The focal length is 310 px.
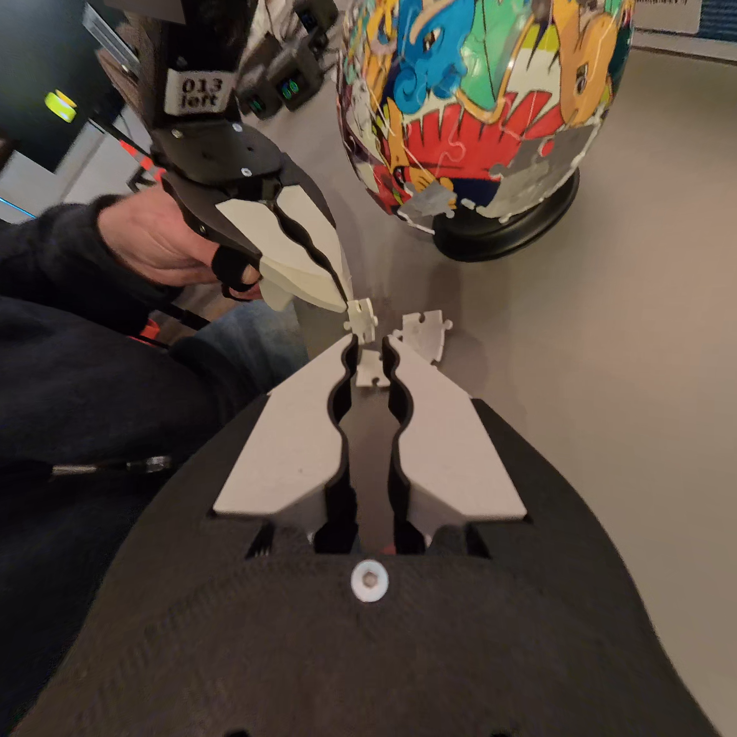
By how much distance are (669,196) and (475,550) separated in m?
0.20

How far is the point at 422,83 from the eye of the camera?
0.11 meters

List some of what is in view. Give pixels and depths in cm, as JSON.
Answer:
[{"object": "grey table", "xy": [598, 359], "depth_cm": 14.4}, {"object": "black stand", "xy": [506, 227], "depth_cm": 18.4}, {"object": "puzzle ball", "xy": [478, 99], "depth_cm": 10.7}]

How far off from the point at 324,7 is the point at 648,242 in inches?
29.57

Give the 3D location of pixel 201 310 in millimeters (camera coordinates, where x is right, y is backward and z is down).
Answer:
(-1165, -2154, -402)

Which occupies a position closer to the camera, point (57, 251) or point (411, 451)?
point (411, 451)

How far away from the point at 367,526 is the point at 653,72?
0.31 metres

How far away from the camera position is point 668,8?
16.1cm

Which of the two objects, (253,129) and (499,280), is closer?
(499,280)

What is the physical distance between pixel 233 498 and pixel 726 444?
0.17 m

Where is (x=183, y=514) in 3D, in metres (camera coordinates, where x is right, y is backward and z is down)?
(-0.038, -0.063, 0.030)

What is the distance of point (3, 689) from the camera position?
0.366 ft

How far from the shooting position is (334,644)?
0.04 m

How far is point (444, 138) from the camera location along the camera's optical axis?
0.12m

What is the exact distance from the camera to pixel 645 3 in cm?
16.8

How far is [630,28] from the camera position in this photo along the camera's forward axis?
0.364 ft

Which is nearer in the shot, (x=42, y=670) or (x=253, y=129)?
(x=42, y=670)

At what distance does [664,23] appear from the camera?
0.17 metres
